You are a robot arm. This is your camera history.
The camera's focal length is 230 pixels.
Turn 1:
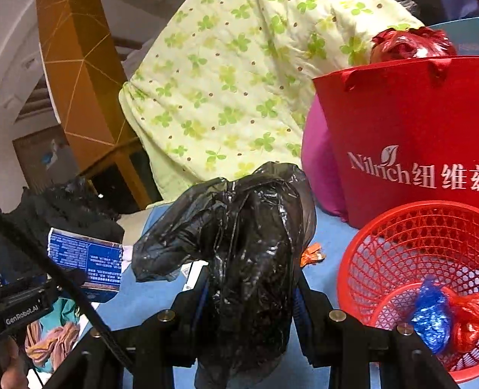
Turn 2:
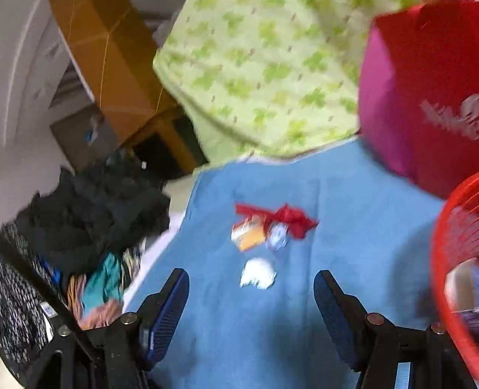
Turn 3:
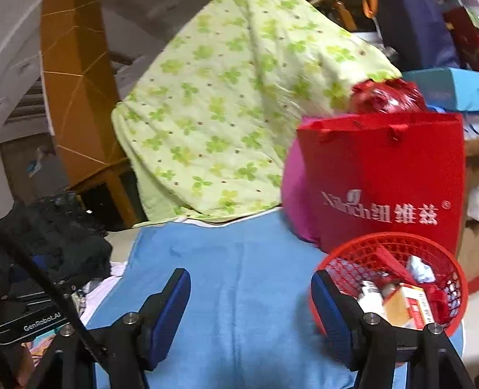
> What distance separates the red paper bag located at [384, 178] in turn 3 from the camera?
320 millimeters
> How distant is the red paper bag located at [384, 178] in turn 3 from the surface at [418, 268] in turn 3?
158 millimeters
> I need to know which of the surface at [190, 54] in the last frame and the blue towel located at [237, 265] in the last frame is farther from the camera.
the surface at [190, 54] in the last frame
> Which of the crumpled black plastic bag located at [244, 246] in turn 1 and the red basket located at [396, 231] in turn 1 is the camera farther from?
the red basket
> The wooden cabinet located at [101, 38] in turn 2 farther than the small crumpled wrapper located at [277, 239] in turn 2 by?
470 millimeters
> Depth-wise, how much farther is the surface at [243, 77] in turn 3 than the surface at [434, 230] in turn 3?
833 millimeters
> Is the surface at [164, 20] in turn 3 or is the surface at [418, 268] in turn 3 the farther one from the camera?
the surface at [164, 20] in turn 3
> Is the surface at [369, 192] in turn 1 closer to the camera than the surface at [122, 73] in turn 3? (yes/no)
yes
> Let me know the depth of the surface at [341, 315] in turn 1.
69 millimeters
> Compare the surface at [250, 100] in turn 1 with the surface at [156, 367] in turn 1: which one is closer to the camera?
the surface at [156, 367] in turn 1
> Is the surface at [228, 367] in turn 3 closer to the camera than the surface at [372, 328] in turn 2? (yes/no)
no
